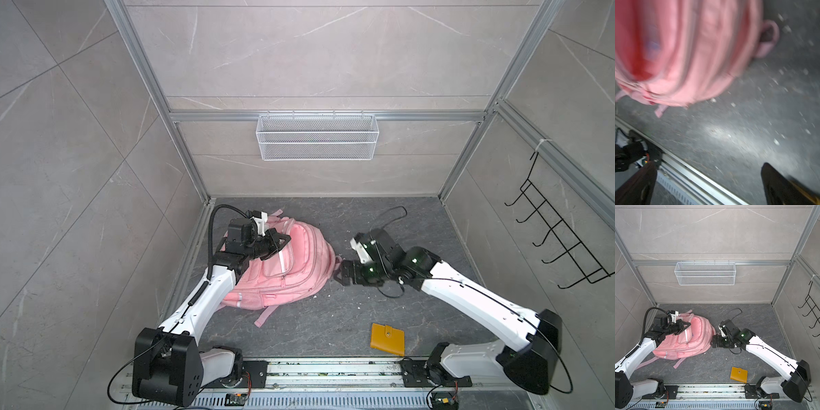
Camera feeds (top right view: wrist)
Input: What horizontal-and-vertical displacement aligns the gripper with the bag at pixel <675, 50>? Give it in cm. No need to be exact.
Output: left 5 cm and up 7 cm
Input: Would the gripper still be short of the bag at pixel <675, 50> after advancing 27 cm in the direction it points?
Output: no
